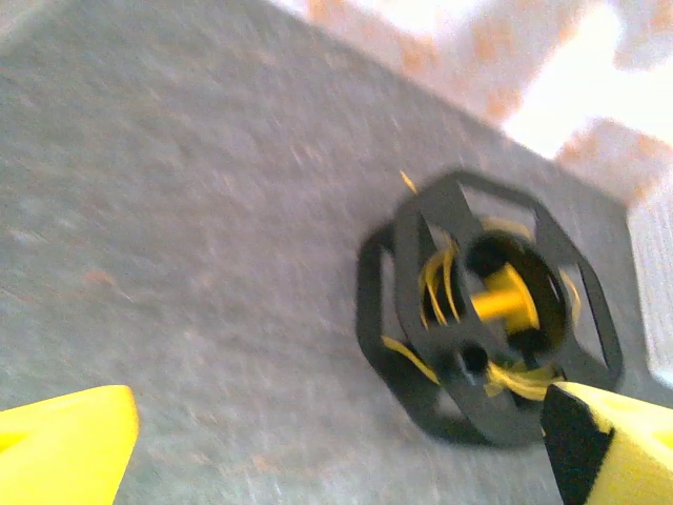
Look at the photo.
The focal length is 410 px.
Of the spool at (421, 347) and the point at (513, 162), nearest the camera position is the spool at (421, 347).
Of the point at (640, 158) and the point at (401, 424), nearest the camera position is the point at (401, 424).
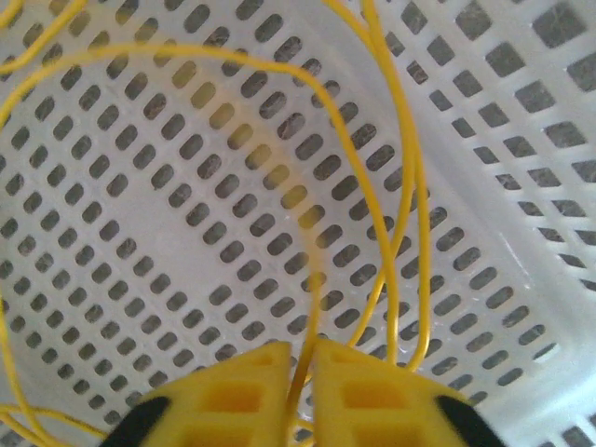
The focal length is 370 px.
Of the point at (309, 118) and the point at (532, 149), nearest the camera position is the point at (532, 149).
